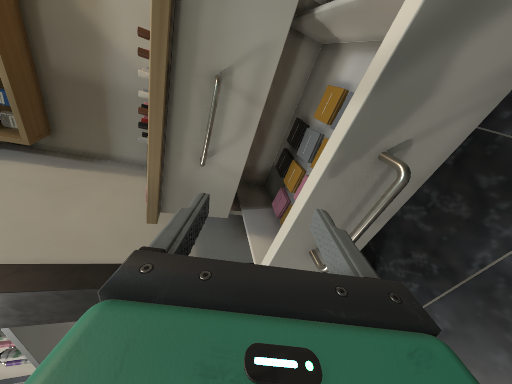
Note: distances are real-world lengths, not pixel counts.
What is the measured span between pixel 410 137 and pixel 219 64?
29.9 centimetres

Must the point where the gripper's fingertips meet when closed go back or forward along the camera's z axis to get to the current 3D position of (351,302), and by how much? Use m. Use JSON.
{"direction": "back", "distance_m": 0.098}

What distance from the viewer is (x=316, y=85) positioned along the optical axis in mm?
469

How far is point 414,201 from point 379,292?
2.437ft

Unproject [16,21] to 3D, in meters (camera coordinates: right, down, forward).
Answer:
(-0.643, -0.458, 0.501)

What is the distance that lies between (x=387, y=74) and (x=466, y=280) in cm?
66.1

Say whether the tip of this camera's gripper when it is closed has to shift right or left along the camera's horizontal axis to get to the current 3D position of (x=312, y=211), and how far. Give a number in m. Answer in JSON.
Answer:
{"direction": "right", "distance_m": 0.064}

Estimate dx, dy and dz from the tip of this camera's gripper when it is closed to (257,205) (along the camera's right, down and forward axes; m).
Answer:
(0.000, 0.025, 0.412)

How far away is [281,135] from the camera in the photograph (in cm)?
59.0

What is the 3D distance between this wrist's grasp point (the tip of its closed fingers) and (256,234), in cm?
32.0

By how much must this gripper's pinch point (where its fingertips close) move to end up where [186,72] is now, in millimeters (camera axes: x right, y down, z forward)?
(-121, -217, 149)

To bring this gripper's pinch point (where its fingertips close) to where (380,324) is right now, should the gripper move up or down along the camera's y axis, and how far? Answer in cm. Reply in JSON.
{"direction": "down", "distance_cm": 2.6}

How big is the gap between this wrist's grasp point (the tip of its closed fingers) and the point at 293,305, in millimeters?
105

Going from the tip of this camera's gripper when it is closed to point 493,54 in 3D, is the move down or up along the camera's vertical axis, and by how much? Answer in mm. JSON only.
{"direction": "up", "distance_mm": 133}

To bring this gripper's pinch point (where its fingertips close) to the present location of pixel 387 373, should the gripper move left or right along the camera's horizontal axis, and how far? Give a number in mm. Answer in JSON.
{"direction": "right", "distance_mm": 29}

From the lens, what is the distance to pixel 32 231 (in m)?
0.46

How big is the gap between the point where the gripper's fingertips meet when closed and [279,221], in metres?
0.39

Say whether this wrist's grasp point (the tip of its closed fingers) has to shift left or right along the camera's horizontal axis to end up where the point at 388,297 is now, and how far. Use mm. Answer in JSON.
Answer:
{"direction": "right", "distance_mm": 45}

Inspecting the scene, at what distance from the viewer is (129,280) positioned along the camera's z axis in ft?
0.20

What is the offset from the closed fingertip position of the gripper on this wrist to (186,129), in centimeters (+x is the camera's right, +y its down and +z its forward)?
(-14.1, -13.9, 20.2)
